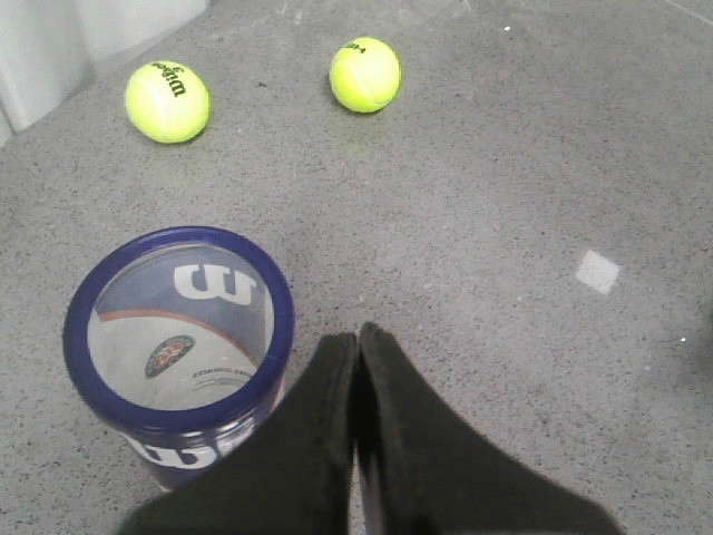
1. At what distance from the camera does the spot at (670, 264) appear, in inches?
approx. 19.6 inches
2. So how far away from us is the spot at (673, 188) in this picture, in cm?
approx. 54.7 centimeters
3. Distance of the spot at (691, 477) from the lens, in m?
approx. 0.403 meters
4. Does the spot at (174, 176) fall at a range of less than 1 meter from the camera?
yes
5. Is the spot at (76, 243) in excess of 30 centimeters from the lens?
yes
